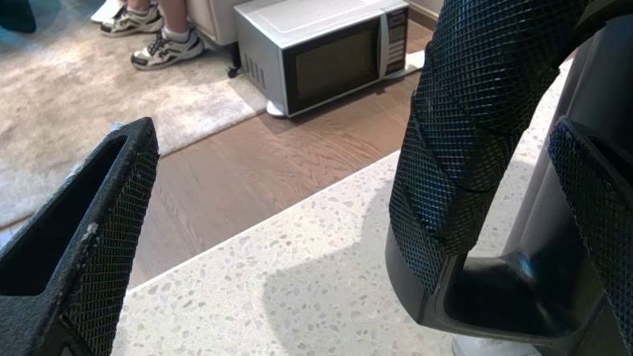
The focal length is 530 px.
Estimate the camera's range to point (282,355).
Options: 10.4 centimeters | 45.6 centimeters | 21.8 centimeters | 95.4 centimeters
21.8 centimeters
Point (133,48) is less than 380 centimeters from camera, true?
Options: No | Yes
Yes
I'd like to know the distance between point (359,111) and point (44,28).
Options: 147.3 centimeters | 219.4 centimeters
147.3 centimeters
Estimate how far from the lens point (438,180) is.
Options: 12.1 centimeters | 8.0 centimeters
12.1 centimeters
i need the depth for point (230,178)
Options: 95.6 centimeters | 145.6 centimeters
145.6 centimeters
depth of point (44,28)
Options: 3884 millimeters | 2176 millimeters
2176 millimeters
